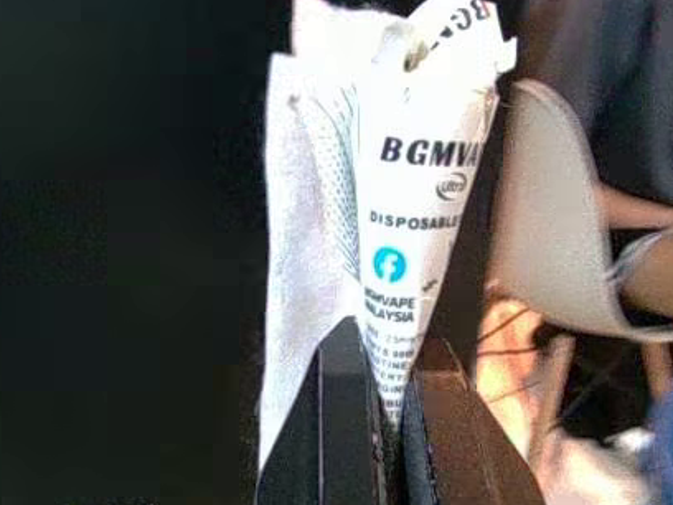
Q: Order the point at x=319, y=286 and the crumpled white wrapper seen at x=391, y=177 by distance to the camera: which is closest?
A: the crumpled white wrapper seen at x=391, y=177
Q: I need to know if the point at x=432, y=291 is closer than 6 centimetres to the camera.
A: no
Q: In the actual world, the point at x=409, y=378 is how far from the point at x=370, y=66? Round it. Write numbers in words.
A: four centimetres
Q: Checking: how far is the point at x=485, y=63 from the point at x=432, y=291? Round it. Write numbers in words.
A: three centimetres
